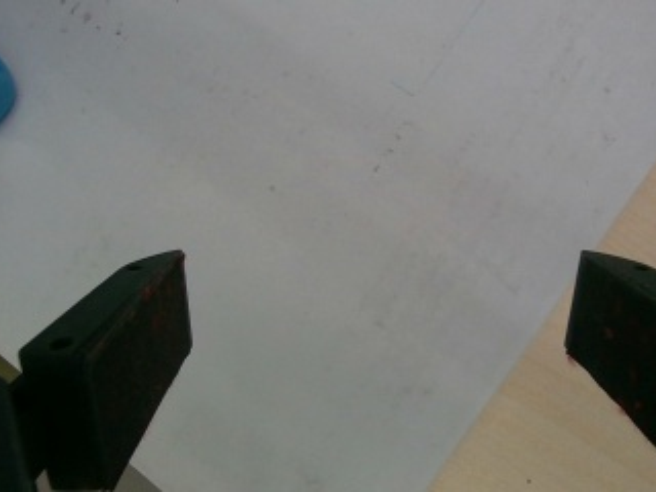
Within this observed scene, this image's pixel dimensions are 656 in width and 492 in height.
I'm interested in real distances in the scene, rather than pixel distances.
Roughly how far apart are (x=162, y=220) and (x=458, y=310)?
0.164 meters

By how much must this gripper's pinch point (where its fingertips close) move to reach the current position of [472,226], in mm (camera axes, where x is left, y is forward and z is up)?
(-64, 116, 17)

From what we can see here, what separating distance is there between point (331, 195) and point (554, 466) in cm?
18.1

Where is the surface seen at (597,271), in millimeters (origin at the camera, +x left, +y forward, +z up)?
(-53, 87, -5)

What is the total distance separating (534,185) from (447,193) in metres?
0.044

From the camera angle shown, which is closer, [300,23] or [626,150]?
[626,150]

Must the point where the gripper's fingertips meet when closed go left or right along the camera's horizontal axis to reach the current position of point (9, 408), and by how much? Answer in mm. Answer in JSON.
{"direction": "left", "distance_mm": 52}

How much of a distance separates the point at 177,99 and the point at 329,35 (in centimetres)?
9.1

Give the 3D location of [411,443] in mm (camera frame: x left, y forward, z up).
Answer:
(-42, 222, -99)

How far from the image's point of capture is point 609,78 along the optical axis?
228mm

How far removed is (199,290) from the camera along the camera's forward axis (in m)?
0.239

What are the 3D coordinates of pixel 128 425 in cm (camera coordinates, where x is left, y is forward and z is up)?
(3.2, 7.2, -2.9)

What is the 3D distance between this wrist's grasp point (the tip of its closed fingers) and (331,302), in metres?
0.122

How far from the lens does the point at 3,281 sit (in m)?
0.251

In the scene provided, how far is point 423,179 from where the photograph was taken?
23.3 centimetres

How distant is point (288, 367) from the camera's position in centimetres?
23.1

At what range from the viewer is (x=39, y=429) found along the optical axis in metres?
0.064

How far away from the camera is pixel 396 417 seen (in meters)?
0.224

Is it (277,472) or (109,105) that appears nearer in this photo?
(277,472)

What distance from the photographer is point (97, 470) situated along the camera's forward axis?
0.214ft

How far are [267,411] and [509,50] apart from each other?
22.8cm

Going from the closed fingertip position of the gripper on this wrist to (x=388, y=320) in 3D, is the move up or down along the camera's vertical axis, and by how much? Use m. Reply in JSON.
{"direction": "down", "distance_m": 0.032}

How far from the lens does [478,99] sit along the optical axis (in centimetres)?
23.3

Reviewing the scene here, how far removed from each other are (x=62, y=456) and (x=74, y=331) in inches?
0.71
